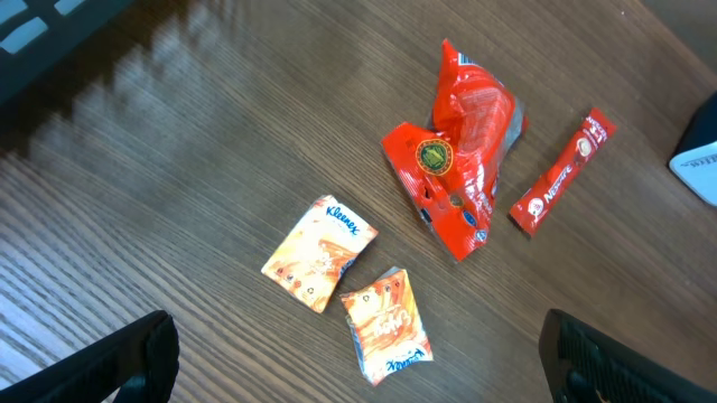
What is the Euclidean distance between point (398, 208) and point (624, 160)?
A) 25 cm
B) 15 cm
A

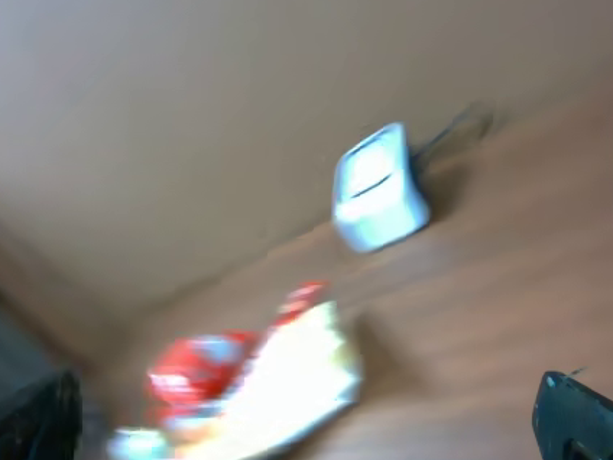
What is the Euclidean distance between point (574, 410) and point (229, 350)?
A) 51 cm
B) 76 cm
A

